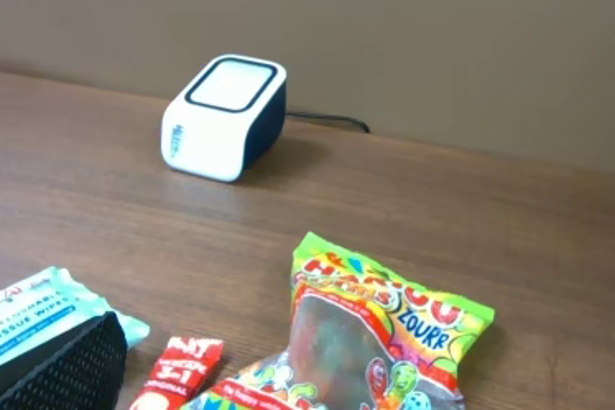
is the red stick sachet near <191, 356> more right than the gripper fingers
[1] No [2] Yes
[1]
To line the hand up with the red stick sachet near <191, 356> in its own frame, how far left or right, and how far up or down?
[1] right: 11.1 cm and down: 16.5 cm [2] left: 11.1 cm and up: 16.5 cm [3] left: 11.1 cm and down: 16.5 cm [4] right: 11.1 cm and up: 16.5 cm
[3]
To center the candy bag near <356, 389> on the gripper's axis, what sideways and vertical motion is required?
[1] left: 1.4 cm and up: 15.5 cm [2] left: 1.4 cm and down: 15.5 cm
[2]
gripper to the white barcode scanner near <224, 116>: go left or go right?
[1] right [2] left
[2]
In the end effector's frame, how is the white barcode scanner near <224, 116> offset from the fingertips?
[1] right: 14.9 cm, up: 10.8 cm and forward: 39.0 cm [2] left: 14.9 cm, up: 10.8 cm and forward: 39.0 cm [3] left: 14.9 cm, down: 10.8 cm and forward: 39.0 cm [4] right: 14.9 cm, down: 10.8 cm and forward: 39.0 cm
[3]
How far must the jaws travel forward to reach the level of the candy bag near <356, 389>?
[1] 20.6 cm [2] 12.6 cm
[2]
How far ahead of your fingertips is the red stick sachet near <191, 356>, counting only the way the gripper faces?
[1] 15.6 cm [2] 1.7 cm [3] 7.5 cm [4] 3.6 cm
[1]
